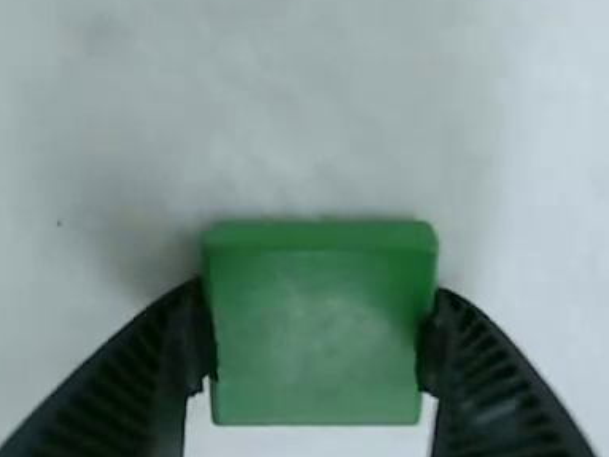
Looking at this photo, would you say pixel (248, 419) is nearer to the camera than pixel (557, 8)? Write 1 for yes and 0 for no. -> 0
Distance of pixel (488, 13) from the lens? Round it. -> 12 centimeters
Work out how far pixel (93, 263) is from the camera's viewpoint. Round it. -> 14 centimeters
Judging from the image, how far is pixel (515, 241) from pixel (554, 161)? Round it. -> 2 centimeters
What's the camera depth reading for pixel (26, 303)? Round it. -> 14 centimeters
the depth at pixel (515, 241)? Round it. -> 14 centimeters
